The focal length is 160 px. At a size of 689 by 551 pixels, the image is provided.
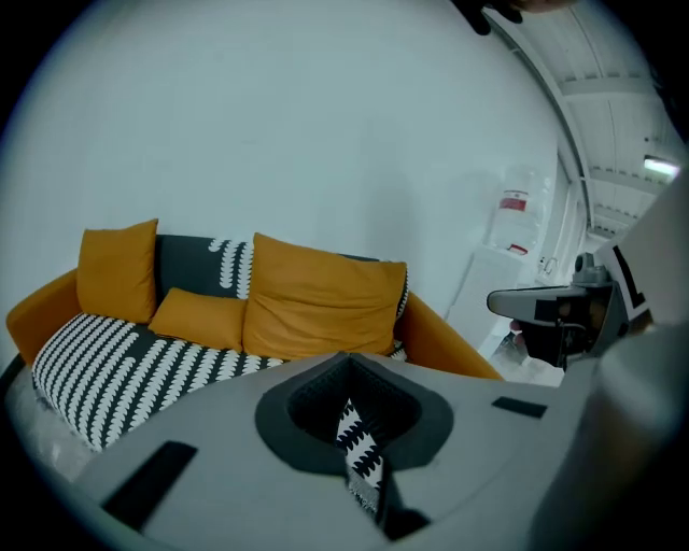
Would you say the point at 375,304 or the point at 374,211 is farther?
the point at 374,211

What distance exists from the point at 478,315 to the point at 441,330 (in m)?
0.445

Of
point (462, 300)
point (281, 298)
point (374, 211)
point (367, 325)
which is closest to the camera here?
point (281, 298)

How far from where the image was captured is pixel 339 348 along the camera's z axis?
0.464 m

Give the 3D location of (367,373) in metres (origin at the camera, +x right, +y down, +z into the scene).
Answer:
(0.013, 0.057, 0.081)

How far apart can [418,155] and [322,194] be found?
0.429m

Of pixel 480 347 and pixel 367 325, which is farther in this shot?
pixel 480 347

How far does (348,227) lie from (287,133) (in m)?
0.407

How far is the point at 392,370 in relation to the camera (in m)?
0.079

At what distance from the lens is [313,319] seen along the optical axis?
1.487 feet

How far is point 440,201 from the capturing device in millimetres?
641

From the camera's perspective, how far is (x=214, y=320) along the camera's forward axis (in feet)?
1.332

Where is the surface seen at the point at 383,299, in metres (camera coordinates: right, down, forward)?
(0.125, 0.087, 0.512)

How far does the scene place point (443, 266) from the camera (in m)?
0.779

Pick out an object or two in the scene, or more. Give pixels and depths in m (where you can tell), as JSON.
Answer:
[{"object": "blanket", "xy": [361, 452]}, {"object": "sofa", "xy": [452, 344], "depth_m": 0.415}]

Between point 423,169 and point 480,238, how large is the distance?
536 mm

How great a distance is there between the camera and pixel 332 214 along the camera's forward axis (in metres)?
0.584

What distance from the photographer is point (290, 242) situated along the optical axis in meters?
0.591
